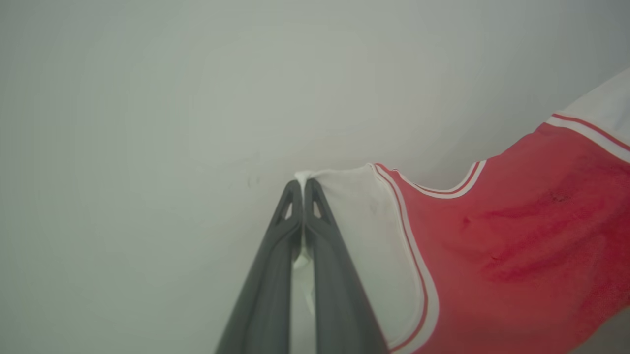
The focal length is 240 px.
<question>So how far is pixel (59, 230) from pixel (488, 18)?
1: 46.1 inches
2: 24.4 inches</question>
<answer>2</answer>
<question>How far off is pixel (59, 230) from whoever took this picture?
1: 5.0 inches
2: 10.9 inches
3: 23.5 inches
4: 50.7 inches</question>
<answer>2</answer>
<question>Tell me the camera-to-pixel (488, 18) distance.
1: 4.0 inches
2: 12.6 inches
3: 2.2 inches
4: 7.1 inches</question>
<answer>2</answer>
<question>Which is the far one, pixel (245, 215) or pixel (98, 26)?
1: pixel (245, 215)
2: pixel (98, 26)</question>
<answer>1</answer>
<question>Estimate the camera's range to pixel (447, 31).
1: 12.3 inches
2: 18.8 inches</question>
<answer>1</answer>
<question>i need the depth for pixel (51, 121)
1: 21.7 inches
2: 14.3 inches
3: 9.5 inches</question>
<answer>3</answer>
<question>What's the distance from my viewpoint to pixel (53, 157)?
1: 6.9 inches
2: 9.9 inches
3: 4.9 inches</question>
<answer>2</answer>
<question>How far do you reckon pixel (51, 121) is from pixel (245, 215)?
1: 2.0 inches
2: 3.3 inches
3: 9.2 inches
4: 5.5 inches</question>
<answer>3</answer>
